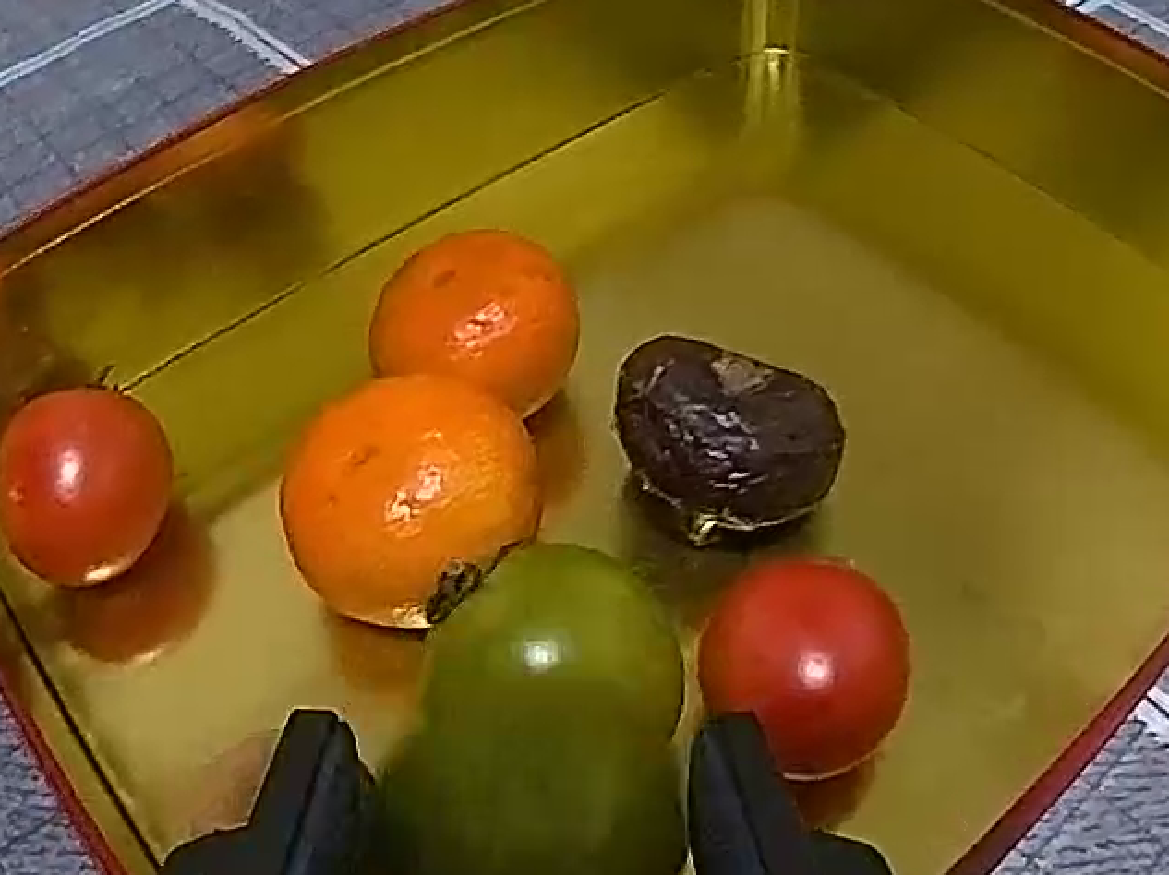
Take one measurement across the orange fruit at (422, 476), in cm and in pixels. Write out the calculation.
Physical size ≈ 4.0 cm
Endpoints: (303, 578), (505, 406)
Size in the image = sqrt((505 - 303)^2 + (578 - 406)^2) = 265 px
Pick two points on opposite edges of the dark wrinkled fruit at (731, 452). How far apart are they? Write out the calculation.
Physical size ≈ 3.6 cm
Endpoints: (615, 413), (830, 486)
Size in the image = sqrt((830 - 615)^2 + (486 - 413)^2) = 227 px
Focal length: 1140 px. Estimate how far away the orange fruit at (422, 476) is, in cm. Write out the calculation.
Distance = focal length * physical size / size in the image = 1140 * 4.0 / 265 = 17.2 cm
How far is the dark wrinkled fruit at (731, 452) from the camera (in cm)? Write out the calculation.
Distance = focal length * physical size / size in the image = 1140 * 3.6 / 227 = 18.1 cm
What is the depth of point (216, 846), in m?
0.091
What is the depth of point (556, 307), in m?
0.193
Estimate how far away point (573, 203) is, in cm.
25.1
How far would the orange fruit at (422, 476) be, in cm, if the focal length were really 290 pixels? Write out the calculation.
Distance = focal length * physical size / size in the image = 290 * 4.0 / 265 = 4.4 cm
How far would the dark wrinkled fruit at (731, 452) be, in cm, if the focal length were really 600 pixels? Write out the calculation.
Distance = focal length * physical size / size in the image = 600 * 3.6 / 227 = 9.5 cm
